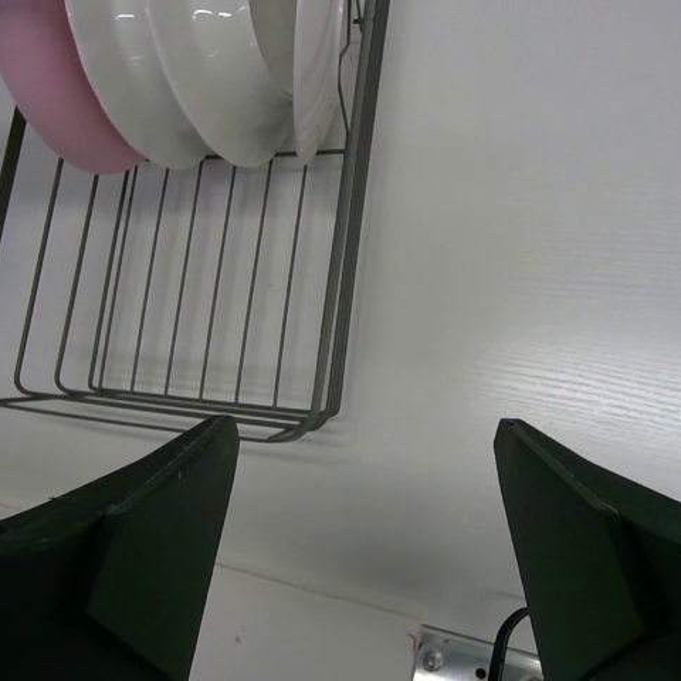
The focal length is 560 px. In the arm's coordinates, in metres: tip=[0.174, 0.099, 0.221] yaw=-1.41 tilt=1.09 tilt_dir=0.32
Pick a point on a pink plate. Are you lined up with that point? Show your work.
Pink plate: at (27, 31)
Spot straight below the gripper: (469, 451)
Offset right in the image ≈ -0.210 m
Offset up in the image ≈ 0.224 m
Image right, in the arm's axes = (cos(yaw), sin(yaw)) = (cos(-1.41), sin(-1.41)) = (0.160, -0.987)
Image up, in the arm's axes = (-sin(yaw), cos(yaw)) = (0.987, 0.160)
Move = offset right × image right + offset up × image up = -0.210 × (0.160, -0.987) + 0.224 × (0.987, 0.160) = (0.187, 0.243) m
New position = tip + move = (0.174, 0.099) + (0.187, 0.243) = (0.361, 0.342) m
Distance to move = √(0.187² + 0.243²) = 0.307 m
Lined up (within 0.02 m)? 0.307 ≥ 0.02, so no
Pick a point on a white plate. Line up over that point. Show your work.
White plate: at (112, 34)
Spot straight below the gripper: (469, 451)
Offset right in the image ≈ -0.167 m
Offset up in the image ≈ 0.226 m
Image right, in the arm's axes = (cos(yaw), sin(yaw)) = (cos(-1.41), sin(-1.41)) = (0.160, -0.987)
Image up, in the arm's axes = (-sin(yaw), cos(yaw)) = (0.987, 0.160)
Move = offset right × image right + offset up × image up = -0.167 × (0.160, -0.987) + 0.226 × (0.987, 0.160) = (0.196, 0.201) m
New position = tip + move = (0.174, 0.099) + (0.196, 0.201) = (0.370, 0.300) m
Distance to move = √(0.196² + 0.201²) = 0.281 m
Lined up before moving (within 0.02 m)? 0.281 ≥ 0.02, so no
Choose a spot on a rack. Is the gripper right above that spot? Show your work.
Rack: at (200, 298)
Spot straight below the gripper: (469, 451)
Offset right in the image ≈ -0.203 m
Offset up in the image ≈ 0.121 m
Image right, in the arm's axes = (cos(yaw), sin(yaw)) = (cos(-1.41), sin(-1.41)) = (0.160, -0.987)
Image up, in the arm's axes = (-sin(yaw), cos(yaw)) = (0.987, 0.160)
Move = offset right × image right + offset up × image up = -0.203 × (0.160, -0.987) + 0.121 × (0.987, 0.160) = (0.087, 0.220) m
New position = tip + move = (0.174, 0.099) + (0.087, 0.220) = (0.261, 0.319) m
Distance to move = √(0.087² + 0.220²) = 0.237 m
Lined up (within 0.02 m)? 0.237 ≥ 0.02, so no
